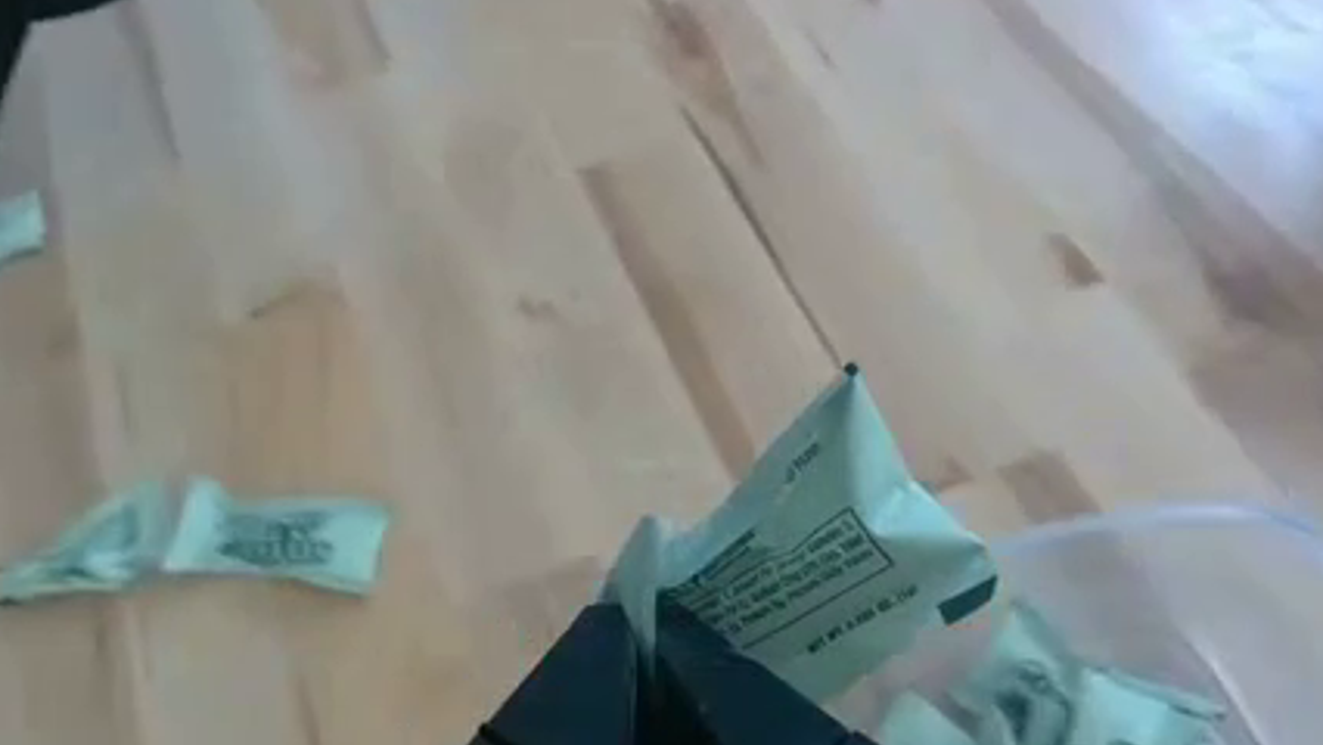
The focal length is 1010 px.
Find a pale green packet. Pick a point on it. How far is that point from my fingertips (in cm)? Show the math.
Where the fingertips would meet: at (659, 661), depth ≈ 10.9 cm
Pale green packet: at (827, 566), depth ≈ 10.3 cm
Ahead = object depth - fingertip depth = 10.3 - 10.9 = -0.6 cm
Right of the fingertips ≈ 1.7 cm
Down from the fingertips ≈ -1.1 cm
Total distance = sqrt(ahead^2 + right^2 + down^2) = sqrt((-0.6)^2 + 1.7^2 + (-1.1)^2) = 2.1 cm
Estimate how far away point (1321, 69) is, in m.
0.331
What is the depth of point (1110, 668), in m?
0.251
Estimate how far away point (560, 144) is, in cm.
35.4
